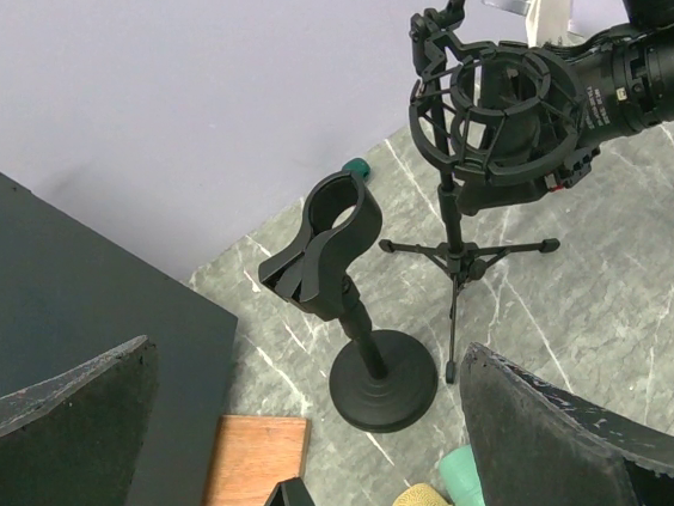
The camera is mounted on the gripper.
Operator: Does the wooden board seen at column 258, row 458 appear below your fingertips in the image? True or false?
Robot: True.
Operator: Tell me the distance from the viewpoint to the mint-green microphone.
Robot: The mint-green microphone has a depth from the camera of 42.2 cm.
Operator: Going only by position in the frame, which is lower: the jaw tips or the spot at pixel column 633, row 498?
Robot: In the frame, the spot at pixel column 633, row 498 appears lower than the jaw tips.
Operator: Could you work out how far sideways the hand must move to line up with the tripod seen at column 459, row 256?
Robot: The left/right displacement of the tripod seen at column 459, row 256 relative to the tool tip is 13.6 cm to the right.
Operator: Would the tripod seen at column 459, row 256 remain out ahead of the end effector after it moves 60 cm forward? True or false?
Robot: false
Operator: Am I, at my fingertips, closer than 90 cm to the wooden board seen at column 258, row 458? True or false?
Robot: true
